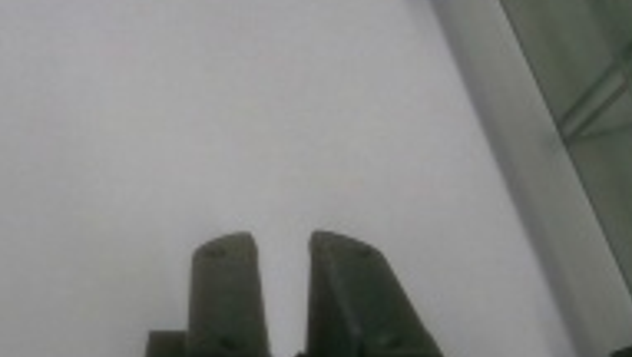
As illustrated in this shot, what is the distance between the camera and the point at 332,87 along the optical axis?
0.163 meters

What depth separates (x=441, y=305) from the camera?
5.84 inches

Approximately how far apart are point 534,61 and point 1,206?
118 millimetres

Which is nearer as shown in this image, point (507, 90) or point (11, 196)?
point (11, 196)

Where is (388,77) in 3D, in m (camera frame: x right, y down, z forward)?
(0.015, -0.022, 0.165)

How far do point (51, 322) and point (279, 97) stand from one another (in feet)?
0.225

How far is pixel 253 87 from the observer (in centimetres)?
16.1

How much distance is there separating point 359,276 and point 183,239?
0.066 m

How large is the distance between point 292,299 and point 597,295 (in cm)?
6.2

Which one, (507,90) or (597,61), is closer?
(597,61)

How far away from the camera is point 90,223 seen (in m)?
0.146

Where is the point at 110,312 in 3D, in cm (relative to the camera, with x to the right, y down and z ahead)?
(-4.1, 2.7, 14.0)

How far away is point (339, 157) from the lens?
15.7 cm

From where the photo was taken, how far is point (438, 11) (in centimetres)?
17.3

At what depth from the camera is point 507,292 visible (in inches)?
5.95

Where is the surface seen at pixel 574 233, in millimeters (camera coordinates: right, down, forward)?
(53, 12, 157)

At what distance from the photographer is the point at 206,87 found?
0.159m

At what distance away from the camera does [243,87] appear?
16.0 centimetres

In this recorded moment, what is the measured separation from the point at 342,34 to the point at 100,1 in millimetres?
56

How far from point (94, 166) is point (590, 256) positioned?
10.5cm
